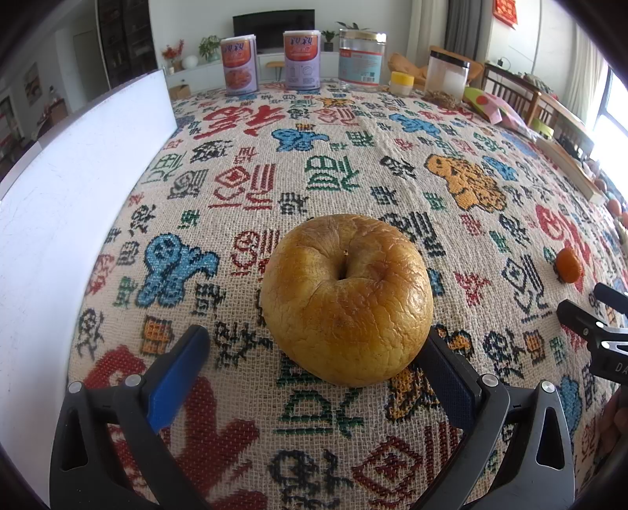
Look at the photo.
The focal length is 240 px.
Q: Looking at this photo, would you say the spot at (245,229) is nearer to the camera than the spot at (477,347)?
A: nope
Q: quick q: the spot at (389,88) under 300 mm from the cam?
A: nope
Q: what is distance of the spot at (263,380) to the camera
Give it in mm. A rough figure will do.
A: around 96 mm
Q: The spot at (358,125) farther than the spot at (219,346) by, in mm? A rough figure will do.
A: around 143 mm
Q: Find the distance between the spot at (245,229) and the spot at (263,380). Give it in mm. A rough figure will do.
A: around 93 mm
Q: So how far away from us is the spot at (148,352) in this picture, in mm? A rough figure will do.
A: around 100 mm
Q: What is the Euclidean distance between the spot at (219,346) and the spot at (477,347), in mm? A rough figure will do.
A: around 133 mm
